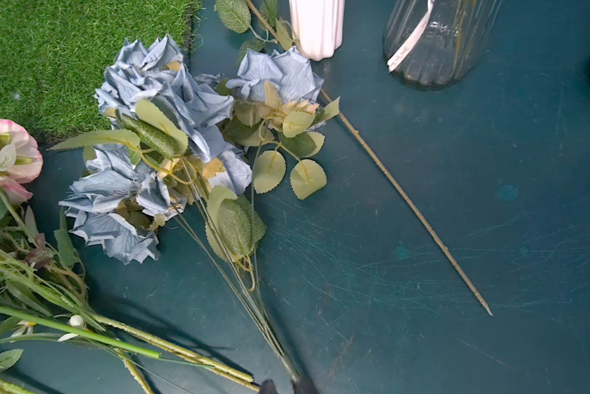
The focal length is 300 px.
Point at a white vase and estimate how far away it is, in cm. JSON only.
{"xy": [316, 0], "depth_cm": 28.5}
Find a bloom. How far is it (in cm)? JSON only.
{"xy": [9, 132], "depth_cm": 31.1}
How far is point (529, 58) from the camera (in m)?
0.329
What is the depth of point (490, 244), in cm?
28.2
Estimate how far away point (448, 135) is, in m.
0.316
